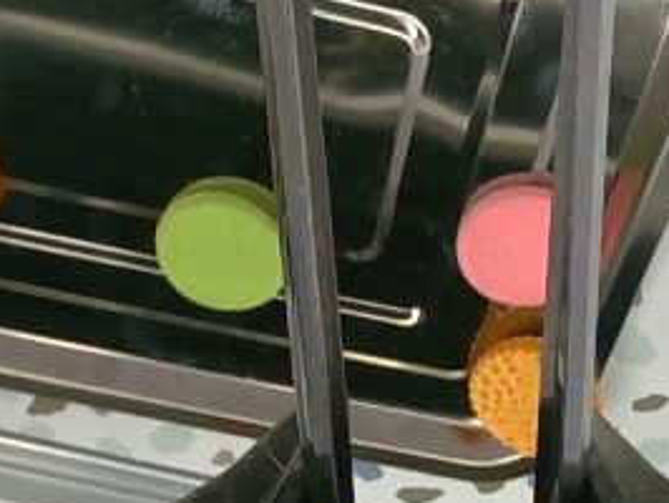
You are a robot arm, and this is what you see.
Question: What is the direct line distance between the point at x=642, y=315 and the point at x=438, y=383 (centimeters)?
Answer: The segment joining the point at x=642, y=315 and the point at x=438, y=383 has a length of 8.0 cm.

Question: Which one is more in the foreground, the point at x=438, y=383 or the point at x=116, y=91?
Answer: Comparing the point at x=438, y=383 and the point at x=116, y=91, the smaller distance from the camera belongs to the point at x=116, y=91.

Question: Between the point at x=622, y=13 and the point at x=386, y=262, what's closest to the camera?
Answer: In the depth comparison of the point at x=622, y=13 and the point at x=386, y=262, the closer one is the point at x=622, y=13.

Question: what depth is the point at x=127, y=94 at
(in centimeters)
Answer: From where the picture was taken, the point at x=127, y=94 is about 31.6 cm away.

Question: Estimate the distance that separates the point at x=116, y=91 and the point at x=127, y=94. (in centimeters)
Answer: The distance separating the point at x=116, y=91 and the point at x=127, y=94 is roughly 0.3 cm.

